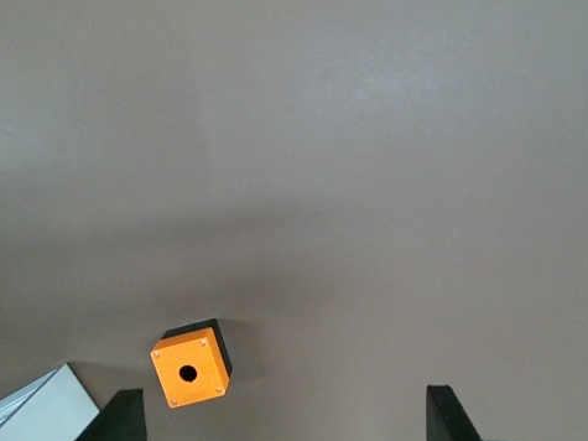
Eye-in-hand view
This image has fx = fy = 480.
> distance from camera to the spot at pixel (133, 385)? (in mm)
I'd estimate 654 mm.
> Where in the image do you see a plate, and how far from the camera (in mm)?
I can't tell, because I don't see any plate.
> Report the depth value at the orange cube. (in mm)
594 mm, roughly.
> Camera-to-spot at pixel (66, 97) range? (in mm)
Roughly 589 mm.
